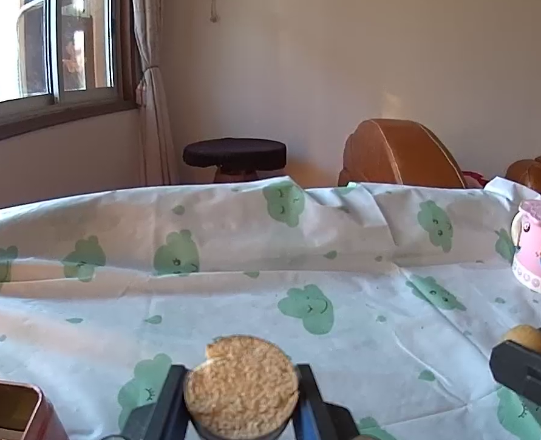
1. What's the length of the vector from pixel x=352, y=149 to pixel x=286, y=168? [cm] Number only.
67.5
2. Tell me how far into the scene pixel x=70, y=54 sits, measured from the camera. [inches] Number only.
63.6
